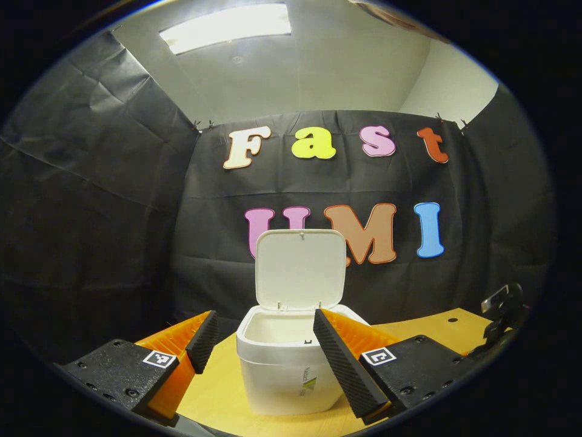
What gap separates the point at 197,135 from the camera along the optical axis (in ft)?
3.400

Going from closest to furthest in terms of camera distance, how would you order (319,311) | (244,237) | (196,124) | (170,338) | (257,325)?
(170,338) → (319,311) → (257,325) → (244,237) → (196,124)

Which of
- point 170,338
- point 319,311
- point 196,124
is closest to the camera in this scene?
point 170,338

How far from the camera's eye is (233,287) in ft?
2.704

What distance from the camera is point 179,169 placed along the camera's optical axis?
2.833 feet

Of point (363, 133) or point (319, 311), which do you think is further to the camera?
point (363, 133)

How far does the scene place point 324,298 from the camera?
36.6cm

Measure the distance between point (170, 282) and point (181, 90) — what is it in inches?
88.19

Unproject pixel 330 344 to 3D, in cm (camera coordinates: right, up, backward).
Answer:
(2.8, -8.8, -9.4)

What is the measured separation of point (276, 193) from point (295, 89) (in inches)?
62.12

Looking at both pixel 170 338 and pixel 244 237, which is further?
pixel 244 237

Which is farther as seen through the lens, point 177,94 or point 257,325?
point 177,94

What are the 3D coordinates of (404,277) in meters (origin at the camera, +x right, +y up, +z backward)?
(0.524, -0.296, -0.726)

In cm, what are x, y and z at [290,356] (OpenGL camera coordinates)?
(0.7, -20.0, -18.7)

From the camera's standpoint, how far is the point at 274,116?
1.010 m

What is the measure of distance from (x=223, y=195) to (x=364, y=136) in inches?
32.11

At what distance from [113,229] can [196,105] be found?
210.4 centimetres

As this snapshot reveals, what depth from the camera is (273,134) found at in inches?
38.12

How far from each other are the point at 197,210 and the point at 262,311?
2.547 feet

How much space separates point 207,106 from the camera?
5.759 feet

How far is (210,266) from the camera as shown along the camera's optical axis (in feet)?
2.802

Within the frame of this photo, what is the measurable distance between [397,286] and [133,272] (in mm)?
1110

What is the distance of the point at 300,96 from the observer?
66.03 inches
